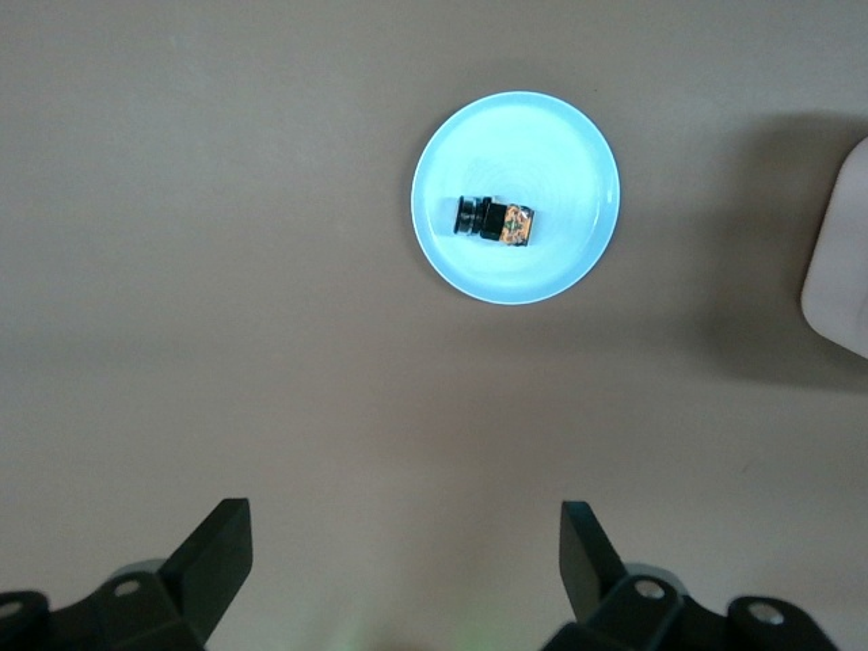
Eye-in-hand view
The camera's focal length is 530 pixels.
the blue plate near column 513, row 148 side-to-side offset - Right by 7.7 centimetres.
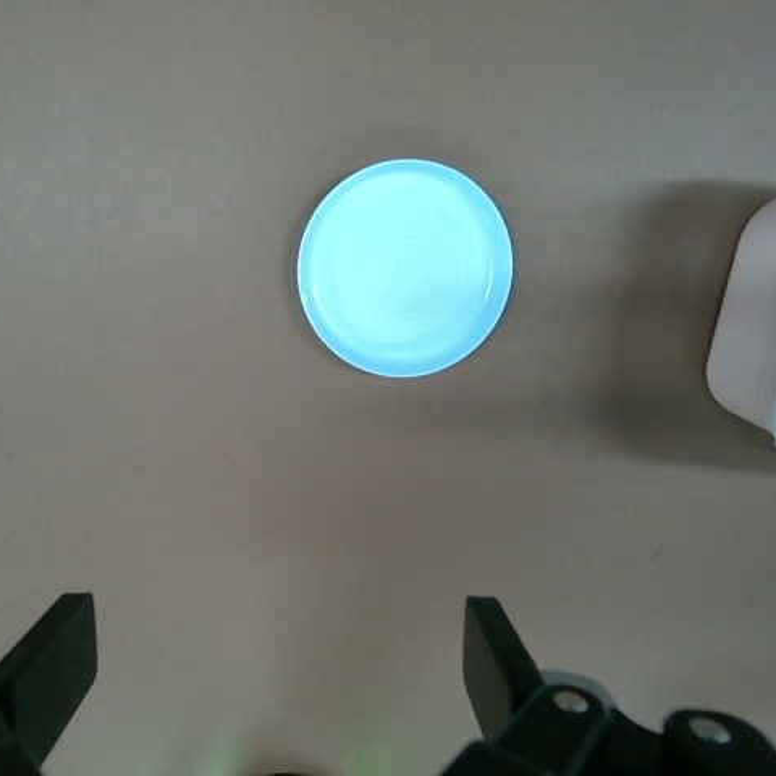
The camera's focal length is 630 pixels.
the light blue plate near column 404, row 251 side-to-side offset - Right by 8.5 centimetres.
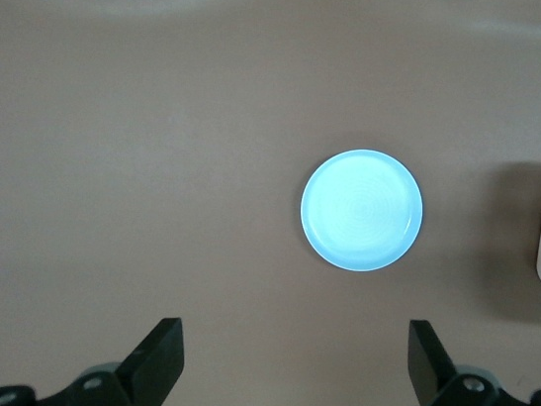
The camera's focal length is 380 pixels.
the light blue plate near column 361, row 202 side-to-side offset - Right by 7.5 centimetres.
